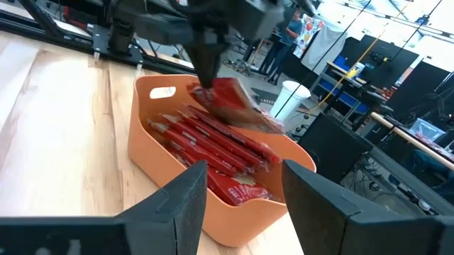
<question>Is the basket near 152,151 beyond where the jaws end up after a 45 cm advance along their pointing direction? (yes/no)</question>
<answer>no</answer>
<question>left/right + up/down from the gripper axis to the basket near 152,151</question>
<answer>0.107 m left, then 0.080 m down.</answer>
